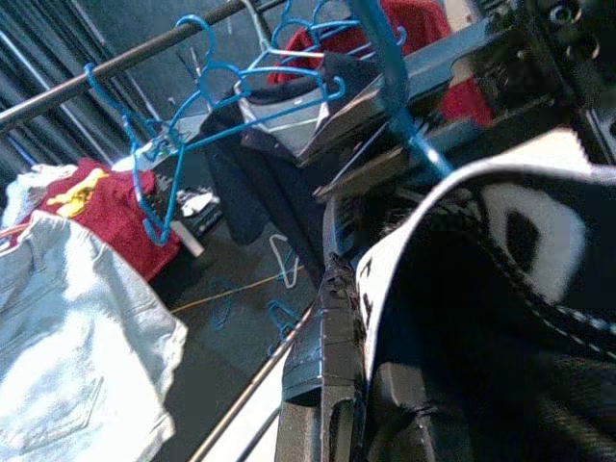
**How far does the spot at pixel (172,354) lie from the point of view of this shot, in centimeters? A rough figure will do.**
Approximately 60 centimetres.

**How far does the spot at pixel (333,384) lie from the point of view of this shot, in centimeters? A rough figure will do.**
Approximately 6 centimetres.

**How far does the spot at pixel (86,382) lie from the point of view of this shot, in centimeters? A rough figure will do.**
Approximately 43 centimetres.

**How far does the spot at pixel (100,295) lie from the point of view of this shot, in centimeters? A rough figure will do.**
Approximately 49 centimetres.

